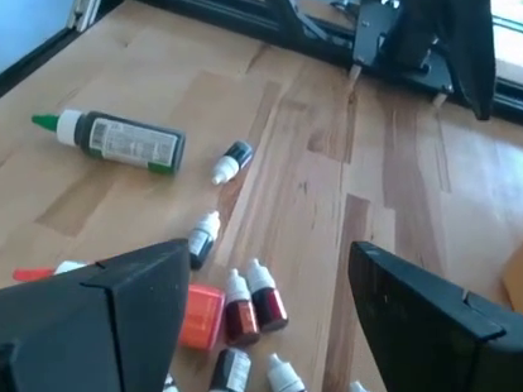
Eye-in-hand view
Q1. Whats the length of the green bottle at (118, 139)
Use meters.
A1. 0.122 meters.

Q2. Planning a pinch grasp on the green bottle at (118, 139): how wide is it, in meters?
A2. 0.034 meters.

